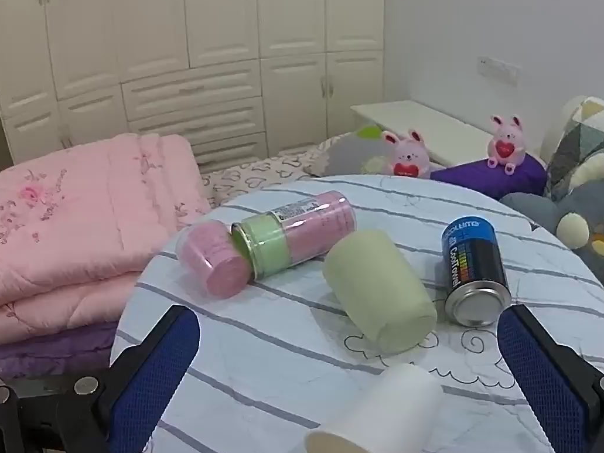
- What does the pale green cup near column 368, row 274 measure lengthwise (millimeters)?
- End to end, the pale green cup near column 368, row 274 spans about 119 millimeters.
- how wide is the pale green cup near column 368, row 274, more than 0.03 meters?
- yes
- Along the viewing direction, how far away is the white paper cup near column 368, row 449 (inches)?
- The distance from the camera to the white paper cup near column 368, row 449 is 6.4 inches.
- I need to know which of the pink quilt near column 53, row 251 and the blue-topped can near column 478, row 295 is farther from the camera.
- Comparing how far the pink quilt near column 53, row 251 and the blue-topped can near column 478, row 295 are from the camera, the farther is the pink quilt.
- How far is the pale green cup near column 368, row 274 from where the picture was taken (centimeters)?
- The pale green cup near column 368, row 274 is at a depth of 31.0 centimeters.
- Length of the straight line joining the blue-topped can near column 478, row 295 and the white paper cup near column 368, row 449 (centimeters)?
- In the real scene, the blue-topped can near column 478, row 295 and the white paper cup near column 368, row 449 are separated by 18.2 centimeters, point to point.
